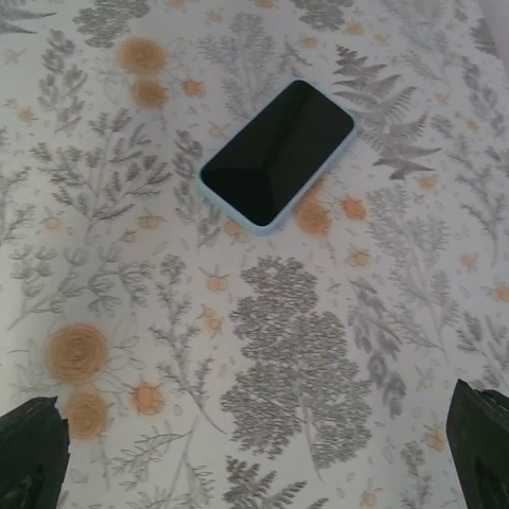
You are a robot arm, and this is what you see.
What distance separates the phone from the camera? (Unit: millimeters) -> 374 mm
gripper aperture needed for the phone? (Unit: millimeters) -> 74 mm
